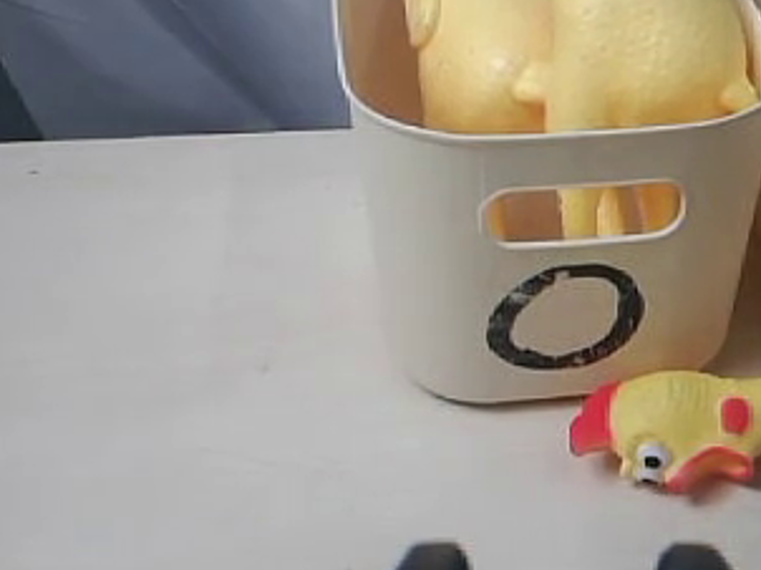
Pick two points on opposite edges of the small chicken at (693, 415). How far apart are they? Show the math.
True size: about 4.7 cm
Opposite edges: (693, 371), (695, 487)
Size in pixels = sqrt((695 - 693)^2 + (487 - 371)^2) = 116 px
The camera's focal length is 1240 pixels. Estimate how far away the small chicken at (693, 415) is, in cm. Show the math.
Depth = focal length * true size / size in pixels = 1240 * 4.7 / 116 = 50.2 cm
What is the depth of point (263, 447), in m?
0.523
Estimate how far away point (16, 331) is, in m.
0.579
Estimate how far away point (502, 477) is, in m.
0.512
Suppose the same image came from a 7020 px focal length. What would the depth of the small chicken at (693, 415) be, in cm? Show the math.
Depth = focal length * true size / size in pixels = 7020 * 4.7 / 116 = 284.4 cm
